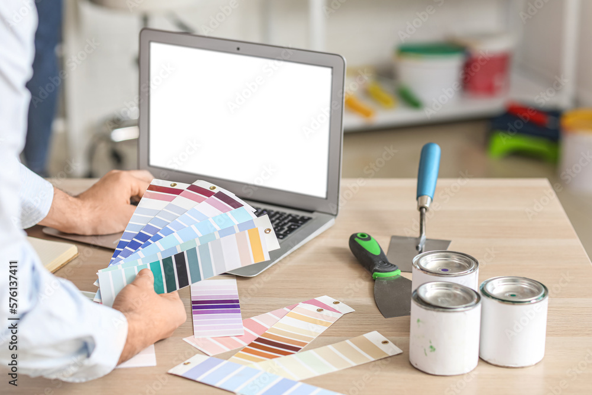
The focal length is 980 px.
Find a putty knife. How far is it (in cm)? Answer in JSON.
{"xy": [424, 199], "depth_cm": 136.5}
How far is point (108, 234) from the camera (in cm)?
140.8
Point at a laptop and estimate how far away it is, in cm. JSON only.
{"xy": [242, 128], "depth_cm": 148.0}
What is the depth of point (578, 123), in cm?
289.3
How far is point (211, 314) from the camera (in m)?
1.206
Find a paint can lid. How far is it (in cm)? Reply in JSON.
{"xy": [514, 289], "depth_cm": 109.7}
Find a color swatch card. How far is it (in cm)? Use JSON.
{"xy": [194, 263], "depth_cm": 118.5}
